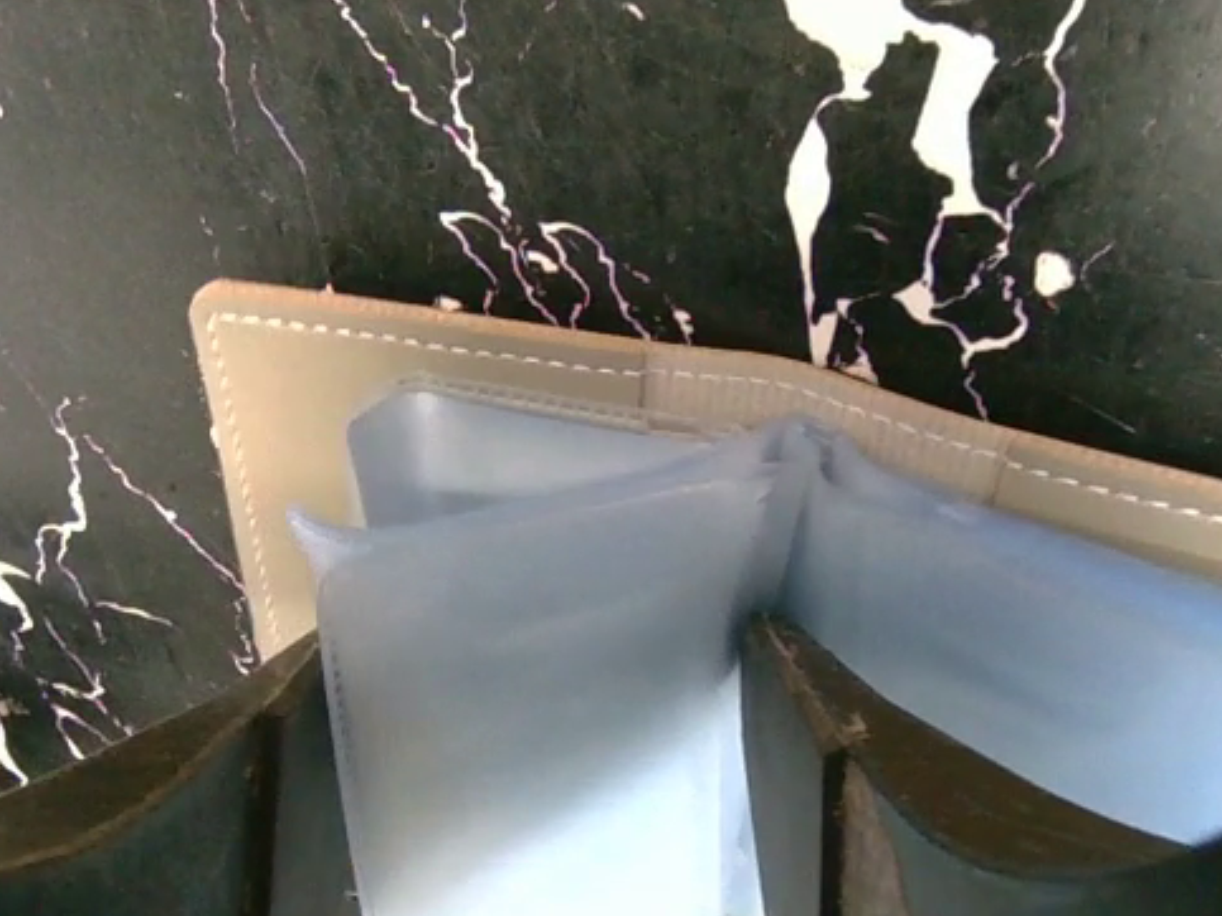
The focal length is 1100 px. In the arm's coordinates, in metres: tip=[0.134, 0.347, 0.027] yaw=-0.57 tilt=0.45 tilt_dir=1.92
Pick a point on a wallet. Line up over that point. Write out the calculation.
Wallet: at (532, 499)
Where the gripper would land: (553, 639)
Offset right in the image ≈ 0.001 m
Offset up in the image ≈ 0.027 m
Image right, in the arm's axes = (cos(yaw), sin(yaw)) = (cos(-0.57), sin(-0.57)) = (0.842, -0.540)
Image up, in the arm's axes = (-sin(yaw), cos(yaw)) = (0.540, 0.842)
Move = offset right * image right + offset up * image up = 0.001 * (0.842, -0.540) + 0.027 * (0.540, 0.842) = (0.015, 0.022) m
Goal = tip + move = (0.134, 0.347) + (0.015, 0.022) = (0.149, 0.369) m
Length of the move = sqrt(0.015^2 + 0.022^2) = 0.027 m
Lined up before the move (within 0.02 m)? 0.027 >= 0.02, so no
